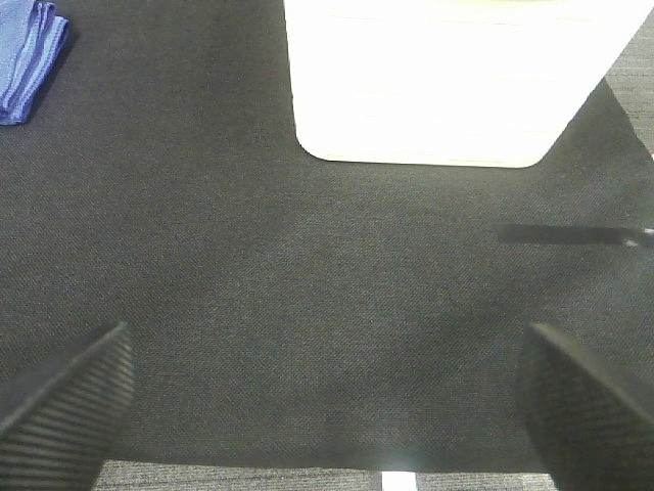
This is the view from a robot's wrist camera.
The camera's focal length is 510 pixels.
- deeper of the point at [343, 119] and the point at [468, 47]: the point at [343, 119]
- range the point at [613, 56] to the point at [351, 165]: 20.0 cm
- shallower of the point at [623, 155] and the point at [240, 464]: the point at [240, 464]
- spatial distance the point at [468, 47] to the point at [343, 119]: 10.3 cm
- lens-to-point at [351, 165] distance: 43.2 cm
- true distance the point at [623, 155] to the point at [240, 464]: 40.1 cm
- depth gap the point at [629, 186] vs the point at [613, 56]: 9.8 cm
